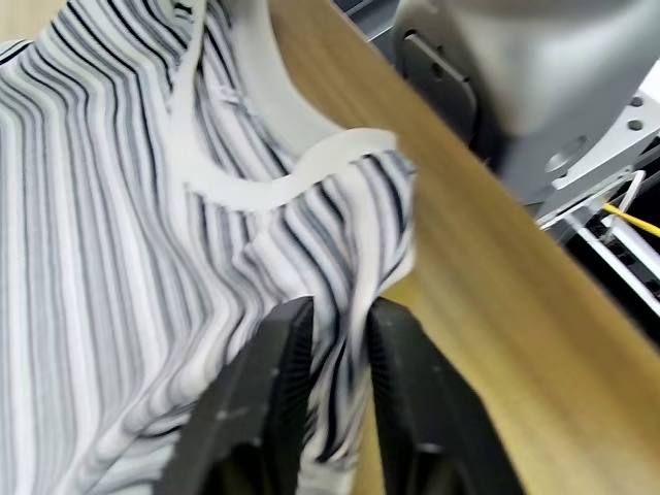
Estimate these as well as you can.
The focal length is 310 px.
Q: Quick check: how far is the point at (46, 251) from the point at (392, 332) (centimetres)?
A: That's roughly 17.6 centimeters.
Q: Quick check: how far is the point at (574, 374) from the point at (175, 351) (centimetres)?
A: That's roughly 13.6 centimeters.
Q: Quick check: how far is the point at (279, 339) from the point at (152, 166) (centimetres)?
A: That's roughly 12.2 centimeters.
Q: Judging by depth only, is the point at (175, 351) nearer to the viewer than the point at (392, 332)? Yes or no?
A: no
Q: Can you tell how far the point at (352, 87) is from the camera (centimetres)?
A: Its depth is about 15.5 centimeters.
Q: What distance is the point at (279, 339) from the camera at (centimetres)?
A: That's 7.1 centimeters.
